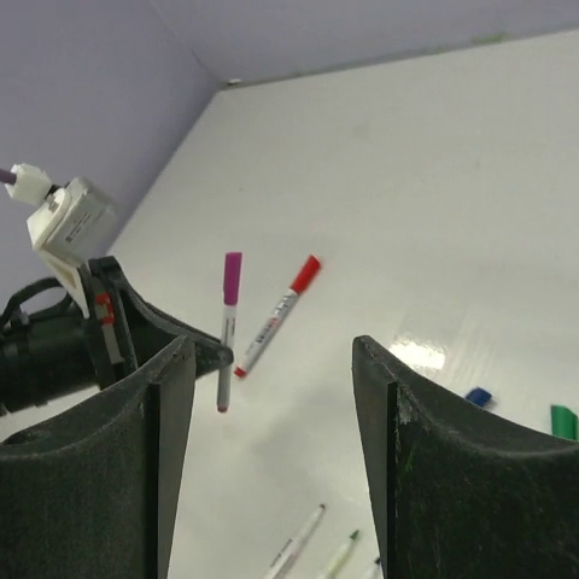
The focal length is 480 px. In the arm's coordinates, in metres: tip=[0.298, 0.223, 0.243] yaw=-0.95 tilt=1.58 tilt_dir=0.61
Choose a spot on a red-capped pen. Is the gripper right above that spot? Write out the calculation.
Red-capped pen: at (275, 315)
Going straight down, the gripper lands at: (471, 512)
Error right in the picture ~ -0.135 m
Error up in the picture ~ 0.202 m
Picture right, in the arm's axes = (cos(yaw), sin(yaw)) = (cos(-0.95), sin(-0.95)) = (0.582, -0.813)
Picture up, in the arm's axes = (-sin(yaw), cos(yaw)) = (0.813, 0.582)
Move = error right * picture right + error up * picture up = -0.135 * (0.582, -0.813) + 0.202 * (0.813, 0.582) = (0.086, 0.227) m
Target = tip + move = (0.298, 0.223) + (0.086, 0.227) = (0.384, 0.450) m
Distance to move = sqrt(0.086**2 + 0.227**2) = 0.243 m
Lined up (within 0.02 m)? 0.243 >= 0.02, so no
